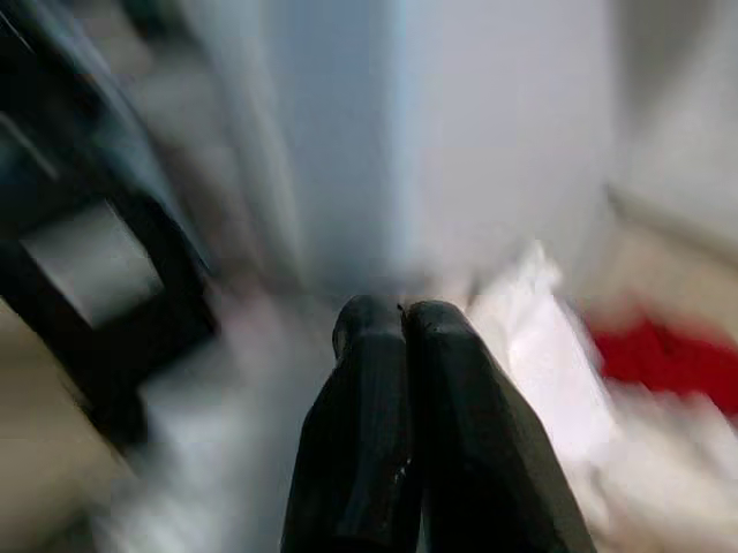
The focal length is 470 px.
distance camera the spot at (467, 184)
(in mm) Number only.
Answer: 258
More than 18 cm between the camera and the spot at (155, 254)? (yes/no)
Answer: yes
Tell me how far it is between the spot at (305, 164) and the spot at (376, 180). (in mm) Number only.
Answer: 66
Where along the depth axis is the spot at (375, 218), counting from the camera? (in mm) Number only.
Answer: 259
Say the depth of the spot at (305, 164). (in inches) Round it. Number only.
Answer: 11
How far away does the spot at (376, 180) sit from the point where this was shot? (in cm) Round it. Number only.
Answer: 24
